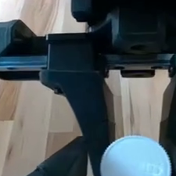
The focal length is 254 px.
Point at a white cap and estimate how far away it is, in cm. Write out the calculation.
Location: (136, 173)
Opposite edges: (100, 171), (170, 171)
Apparent size = 170 - 100 = 70 px
Actual size: about 2.3 cm
Depth = focal length * actual size / apparent size = 254 * 2.3 / 70 = 8.3 cm
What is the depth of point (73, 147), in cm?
9.1
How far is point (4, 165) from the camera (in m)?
0.268
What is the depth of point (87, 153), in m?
0.094
